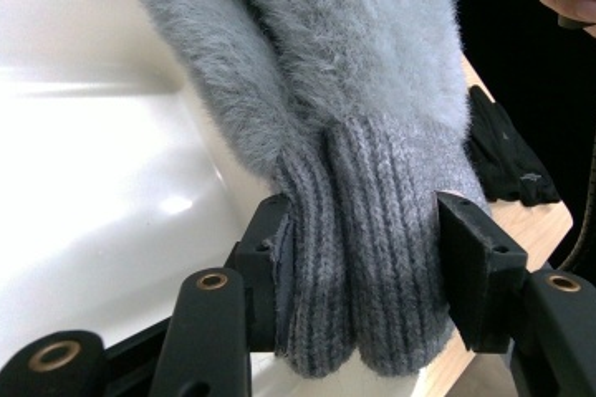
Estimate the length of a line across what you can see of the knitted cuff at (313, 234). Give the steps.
Physical span ~ 5.8 cm
Endpoints: (308, 146), (321, 375)
Span in the image = sqrt((321 - 308)**2 + (375 - 146)**2) = 229 px
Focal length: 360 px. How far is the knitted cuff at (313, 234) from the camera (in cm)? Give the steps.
Depth = focal length * physical span / span in the image = 360 * 5.8 / 229 = 9.1 cm
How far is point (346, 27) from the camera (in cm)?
8.9
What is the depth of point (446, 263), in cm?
8.8
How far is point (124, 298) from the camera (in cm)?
19.7
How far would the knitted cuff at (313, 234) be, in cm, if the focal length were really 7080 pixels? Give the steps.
Depth = focal length * physical span / span in the image = 7080 * 5.8 / 229 = 179.3 cm
